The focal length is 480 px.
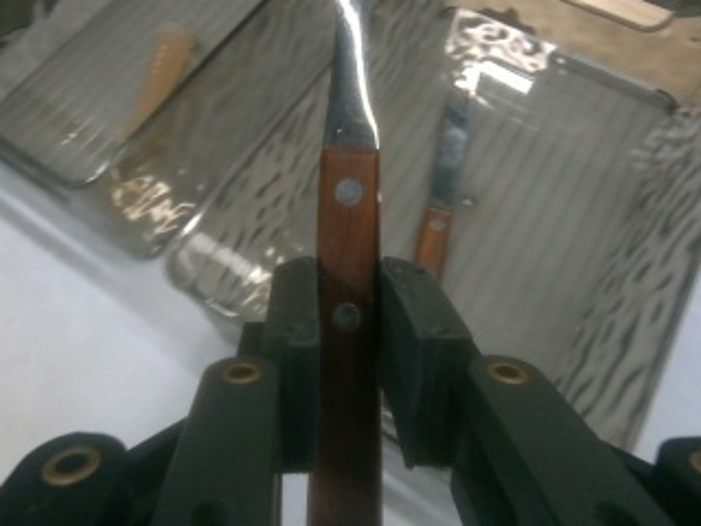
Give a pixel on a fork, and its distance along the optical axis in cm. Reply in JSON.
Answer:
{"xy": [349, 220], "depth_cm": 8.6}

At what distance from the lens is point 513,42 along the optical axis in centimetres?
30.4

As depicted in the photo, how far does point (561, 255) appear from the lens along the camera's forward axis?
25.3cm

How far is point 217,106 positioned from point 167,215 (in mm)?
58

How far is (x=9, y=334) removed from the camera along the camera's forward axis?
0.219 m

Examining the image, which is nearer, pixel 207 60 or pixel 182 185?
pixel 207 60

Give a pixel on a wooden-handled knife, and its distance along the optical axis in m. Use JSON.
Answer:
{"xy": [443, 187], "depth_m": 0.262}

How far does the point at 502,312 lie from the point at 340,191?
17.5 cm

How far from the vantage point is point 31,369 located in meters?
0.214

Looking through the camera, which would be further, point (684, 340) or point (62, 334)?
point (684, 340)

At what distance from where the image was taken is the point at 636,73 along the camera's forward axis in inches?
11.56

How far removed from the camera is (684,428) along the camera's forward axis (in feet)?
0.749

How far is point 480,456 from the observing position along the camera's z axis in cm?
6.7

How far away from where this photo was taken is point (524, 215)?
0.260 m

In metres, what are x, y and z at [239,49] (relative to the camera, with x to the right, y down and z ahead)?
(-0.050, -0.096, 0.209)

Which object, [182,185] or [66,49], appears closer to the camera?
[182,185]

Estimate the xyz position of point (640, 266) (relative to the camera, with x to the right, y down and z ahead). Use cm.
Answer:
(12.0, 0.1, 20.9)

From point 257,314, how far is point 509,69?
0.693 ft

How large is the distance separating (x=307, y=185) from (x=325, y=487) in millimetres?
189
